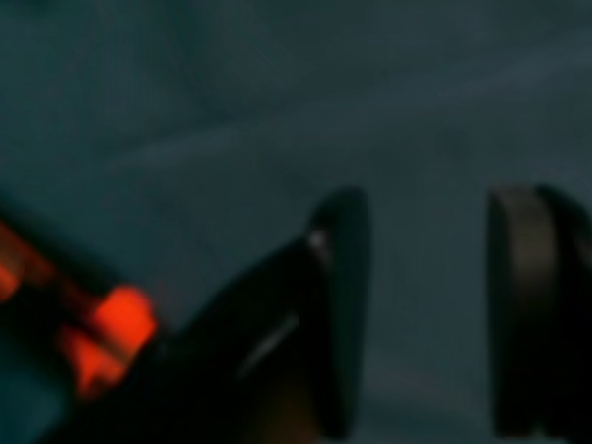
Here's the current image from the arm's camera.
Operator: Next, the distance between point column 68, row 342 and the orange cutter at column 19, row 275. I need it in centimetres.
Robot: 3.4 centimetres
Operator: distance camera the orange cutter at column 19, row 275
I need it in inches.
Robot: 10.3 inches
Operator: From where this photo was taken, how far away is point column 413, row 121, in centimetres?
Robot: 21.3 centimetres
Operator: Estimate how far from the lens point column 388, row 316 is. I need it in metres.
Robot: 0.208 metres
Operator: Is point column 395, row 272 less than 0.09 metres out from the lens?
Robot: nope
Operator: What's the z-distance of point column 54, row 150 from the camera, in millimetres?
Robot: 279 millimetres
